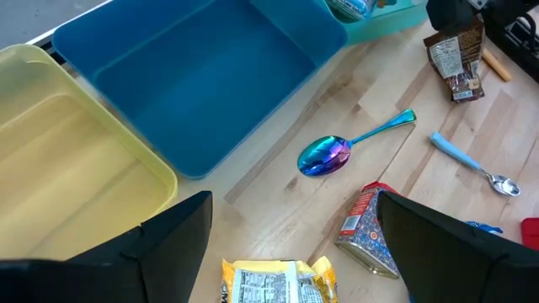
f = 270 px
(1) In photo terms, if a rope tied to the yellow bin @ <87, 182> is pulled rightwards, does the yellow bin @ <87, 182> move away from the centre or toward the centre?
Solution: toward the centre
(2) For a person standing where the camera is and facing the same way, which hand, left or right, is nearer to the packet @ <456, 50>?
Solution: right
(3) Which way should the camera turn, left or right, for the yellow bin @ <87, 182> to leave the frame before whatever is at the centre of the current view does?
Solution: right
